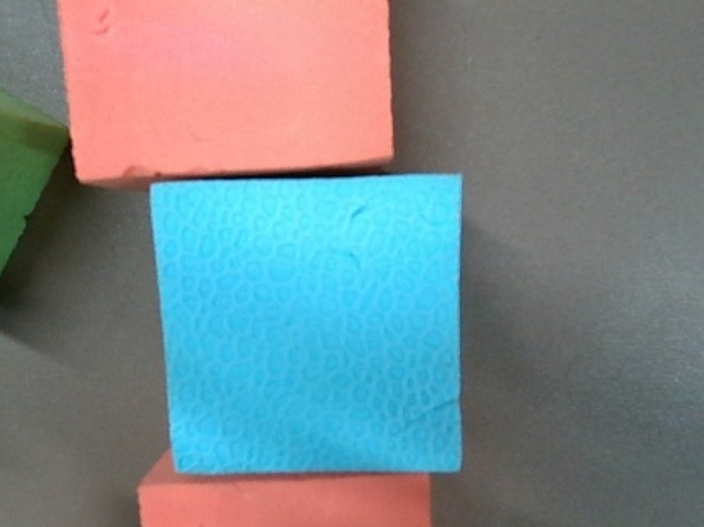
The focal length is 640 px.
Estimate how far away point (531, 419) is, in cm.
18.7
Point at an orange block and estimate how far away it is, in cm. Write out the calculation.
Location: (231, 53)
Endpoints: (64, 61), (388, 51)
Size in pixels = √((388 - 64)² + (61 - 51)²) = 324 px
Actual size ≈ 6.1 cm
Depth = focal length × actual size / size in pixels = 640 × 6.1 / 324 = 12.0 cm
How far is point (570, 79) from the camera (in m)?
0.169
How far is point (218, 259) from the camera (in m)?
0.124
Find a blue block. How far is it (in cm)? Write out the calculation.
Location: (311, 290)
Endpoints: (164, 326), (457, 322)
Size in pixels = √((457 - 164)² + (326 - 322)²) = 293 px
Actual size ≈ 5.8 cm
Depth = focal length × actual size / size in pixels = 640 × 5.8 / 293 = 12.7 cm
